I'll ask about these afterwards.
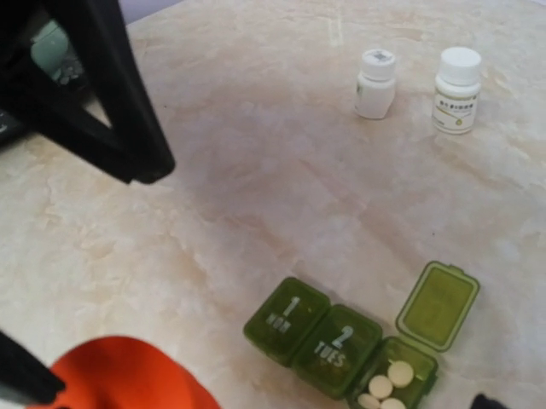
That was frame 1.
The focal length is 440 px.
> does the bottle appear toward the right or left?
Right
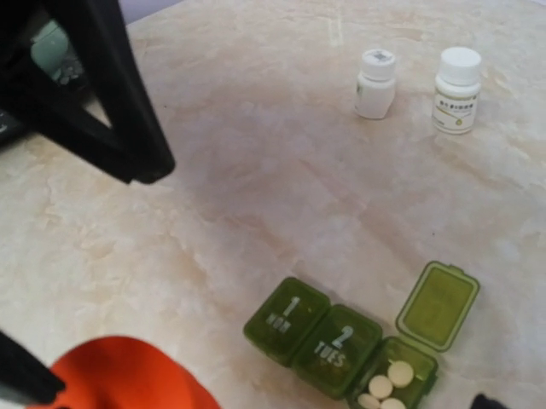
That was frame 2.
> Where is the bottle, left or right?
Right
